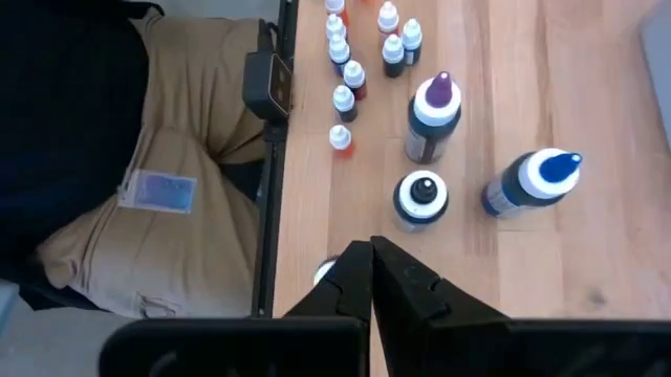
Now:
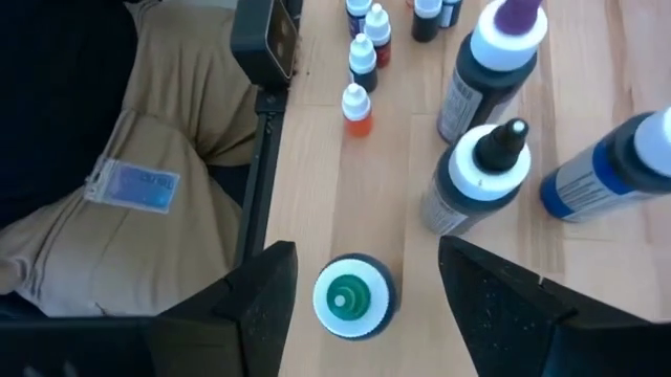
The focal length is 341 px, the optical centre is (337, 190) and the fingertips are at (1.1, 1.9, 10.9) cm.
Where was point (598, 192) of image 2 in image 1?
[507, 203]
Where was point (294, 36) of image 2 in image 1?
[289, 78]
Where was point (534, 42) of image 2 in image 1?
[453, 109]
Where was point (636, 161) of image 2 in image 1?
[521, 188]
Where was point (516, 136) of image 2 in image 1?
[428, 188]
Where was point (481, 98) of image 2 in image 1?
[426, 141]
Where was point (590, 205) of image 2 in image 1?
[508, 210]
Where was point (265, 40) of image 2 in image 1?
[269, 92]
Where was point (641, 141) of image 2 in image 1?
[520, 176]
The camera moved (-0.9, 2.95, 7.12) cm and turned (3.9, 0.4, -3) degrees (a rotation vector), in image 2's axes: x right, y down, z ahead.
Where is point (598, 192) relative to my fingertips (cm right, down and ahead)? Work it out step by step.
Same point in image 1: (507, 203)
Lens distortion: small
Corrected for the turn = (507, 203) rotated by (-3.9, -0.4, 3) degrees = (503, 235)
Parallax in x = 503 − 598 = -95 px
Pixels from centre = 503 − 337 = 166 px
Depth = (focal length × move right − pixels from centre × move ahead) ÷ parallax = (341 × (-0.9) − 166 × 7.12) ÷ (-95) = (-306.9 − 1181.92) ÷ (-95) = -1488.82 ÷ (-95) = 15.7 cm
Right of the camera ≈ 12.2 cm
Down from the camera ≈ 0.1 cm
Offset = (right, down, depth) − fingertips = (12.2, 0.1, 15.7) − (1.1, 1.9, 10.9) = (11.1, -1.8, 4.8) cm
Between the fingers? no
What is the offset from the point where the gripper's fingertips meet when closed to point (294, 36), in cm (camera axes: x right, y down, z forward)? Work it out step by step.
Same point in image 1: (289, 78)
Lens distortion: small
Corrected for the turn = (289, 78) rotated by (-3.9, -0.4, 3) degrees = (293, 101)
Parallax in y = 101 − 36 = 65 px
Pixels from centre = 101 − 190 = -89 px
Depth = (focal length × move down − pixels from centre × move ahead) ÷ parallax = (341 × 2.95 − (-89) × 7.12) ÷ 65 = (1005.95 − (-633.68)) ÷ 65 = 1639.63 ÷ 65 = 25.2 cm
Right of the camera = (x − centre x) × depth ÷ focal length = (294 − 337) × 25.2 ÷ 341 = -3.2 cm
Down from the camera = (y − centre y) × depth ÷ focal length = (36 − 190) × 25.2 ÷ 341 = -11.4 cm
Offset = (right, down, depth) − fingertips = (-3.2, -11.4, 25.2) − (1.1, 1.9, 10.9) = (-4.3, -13.3, 14.3) cm
Between the fingers? no
